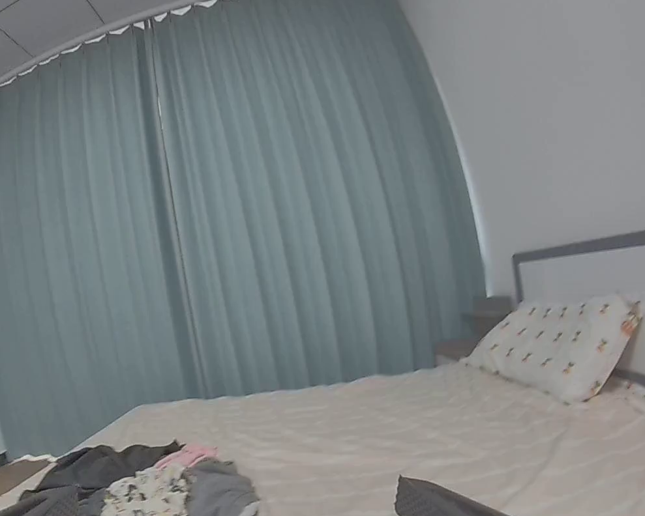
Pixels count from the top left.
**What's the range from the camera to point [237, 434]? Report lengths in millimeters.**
978 millimeters

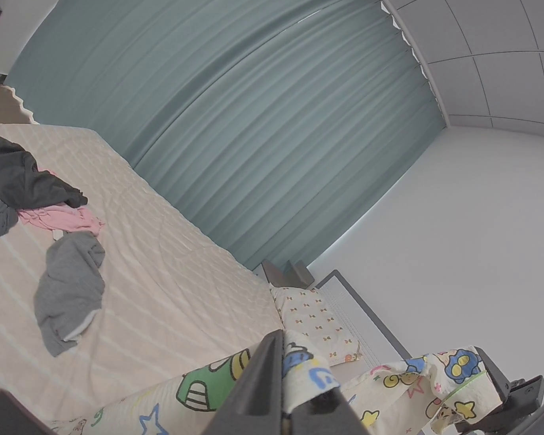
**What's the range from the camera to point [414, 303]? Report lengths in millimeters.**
967 millimeters

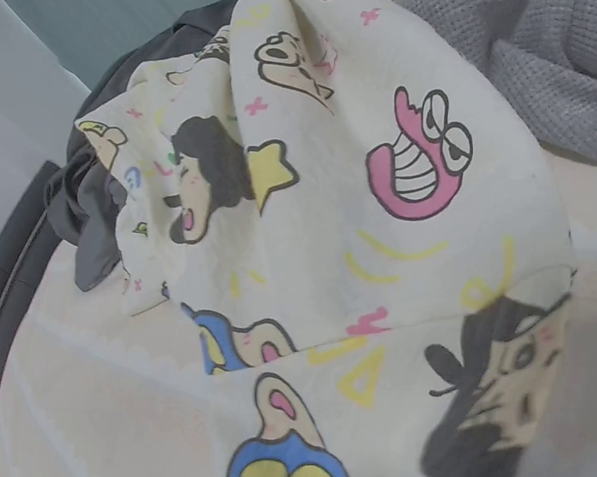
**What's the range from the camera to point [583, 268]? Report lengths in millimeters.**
69 millimeters

